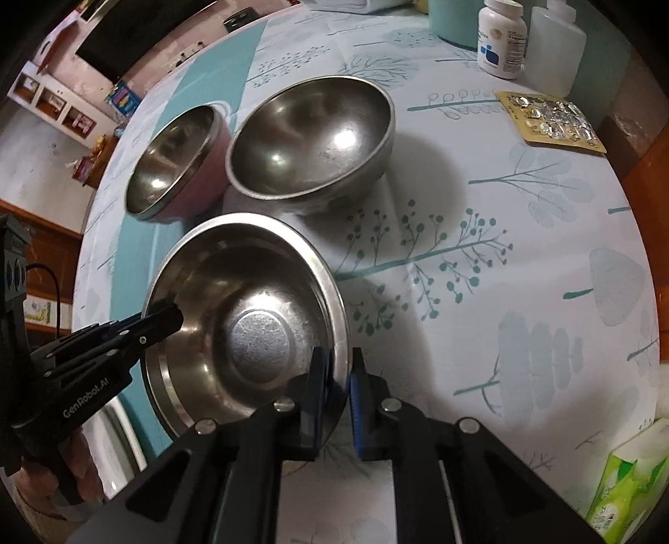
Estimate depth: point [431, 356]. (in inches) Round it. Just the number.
5

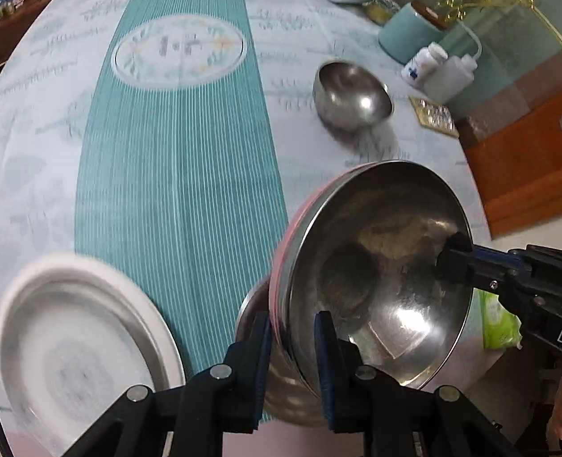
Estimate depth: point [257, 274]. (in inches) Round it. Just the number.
10

